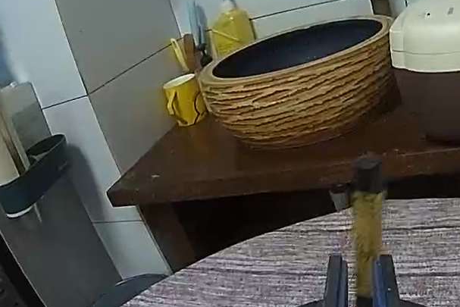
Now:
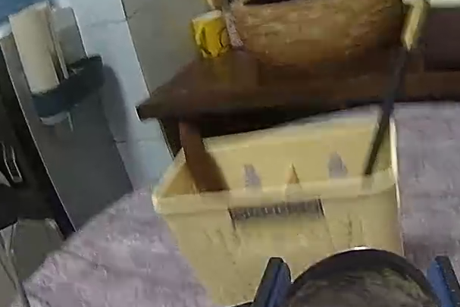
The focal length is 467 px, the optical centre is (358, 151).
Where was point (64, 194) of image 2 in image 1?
[40, 288]
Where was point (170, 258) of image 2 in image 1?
out of view
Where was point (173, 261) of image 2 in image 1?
out of view
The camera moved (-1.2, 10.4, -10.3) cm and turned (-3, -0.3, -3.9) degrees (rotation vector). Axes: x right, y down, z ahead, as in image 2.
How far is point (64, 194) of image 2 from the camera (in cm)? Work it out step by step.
In image 1: (40, 288)
Lens distortion: too large to triangulate
Estimated depth ≈ 90.2 cm
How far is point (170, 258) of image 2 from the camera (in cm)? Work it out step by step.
In image 1: out of view, so can't triangulate
Estimated depth ≈ 45.2 cm
